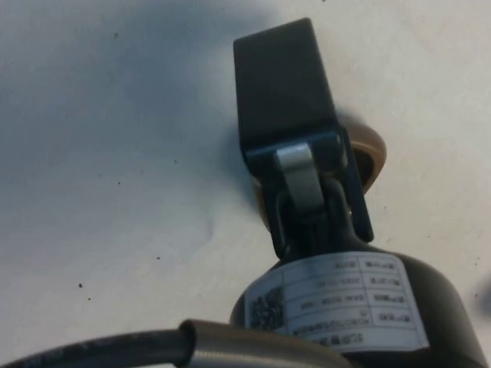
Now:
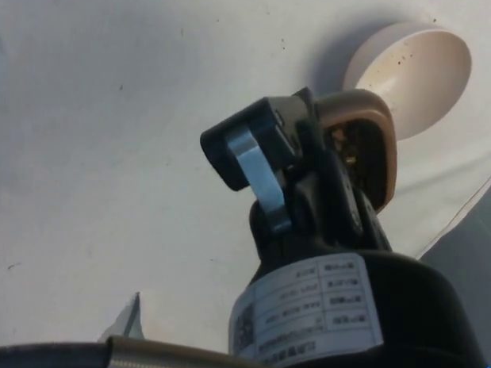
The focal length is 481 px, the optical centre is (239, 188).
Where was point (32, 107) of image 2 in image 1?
[207, 280]
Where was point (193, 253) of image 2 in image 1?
out of view
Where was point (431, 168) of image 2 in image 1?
out of view
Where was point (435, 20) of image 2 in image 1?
out of view
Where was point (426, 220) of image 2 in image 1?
out of view
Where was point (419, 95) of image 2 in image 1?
out of view
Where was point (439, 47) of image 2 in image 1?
out of view
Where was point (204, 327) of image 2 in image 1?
out of view
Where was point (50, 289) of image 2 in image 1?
out of view
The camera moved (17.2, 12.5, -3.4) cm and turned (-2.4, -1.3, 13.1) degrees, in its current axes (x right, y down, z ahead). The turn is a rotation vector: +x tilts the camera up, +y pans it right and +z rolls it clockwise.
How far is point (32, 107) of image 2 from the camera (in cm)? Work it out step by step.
Match in image 1: (207, 280)
Lens distortion: small
Without the rotation = (207, 280) rotated by (2.4, 1.3, -13.1) degrees = (237, 263)
Parallax in x = 237 - 32 = 205 px
Pixels from centre = 237 - 239 = -2 px
Depth = (focal length * move right - pixels from centre * move ahead) / parallax = (481 * 17.2 - (-2) * (-3.4)) / 205 = (8273.2 - 6.8) / 205 = 8266.4 / 205 = 40.3 cm
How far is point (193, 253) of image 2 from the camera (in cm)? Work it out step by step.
Match in image 1: out of view, so can't triangulate
Estimated depth: about 60.0 cm
